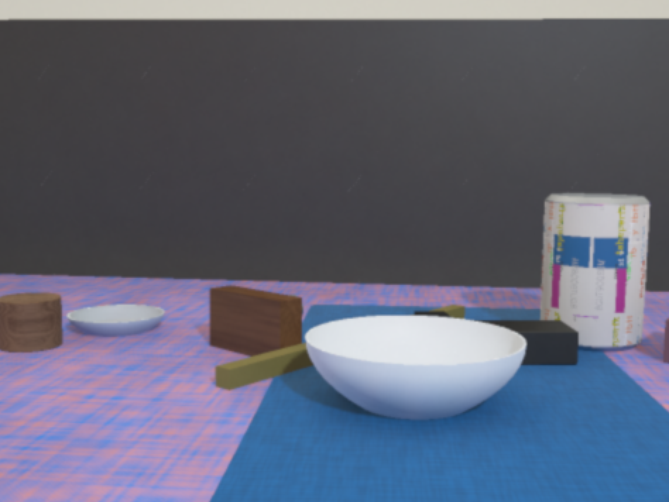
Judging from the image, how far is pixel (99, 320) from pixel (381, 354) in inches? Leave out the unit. 10
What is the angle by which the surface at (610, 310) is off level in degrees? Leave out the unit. 90
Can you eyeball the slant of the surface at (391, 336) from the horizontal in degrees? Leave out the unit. 62
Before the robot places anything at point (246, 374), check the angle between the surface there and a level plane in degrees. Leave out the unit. 89
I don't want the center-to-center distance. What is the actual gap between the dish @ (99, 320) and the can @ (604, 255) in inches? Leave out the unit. 11
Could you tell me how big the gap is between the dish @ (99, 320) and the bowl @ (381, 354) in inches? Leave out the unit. 7
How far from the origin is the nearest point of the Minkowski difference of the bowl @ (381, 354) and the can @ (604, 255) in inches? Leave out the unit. 5
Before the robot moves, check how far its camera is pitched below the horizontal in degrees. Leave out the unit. 7
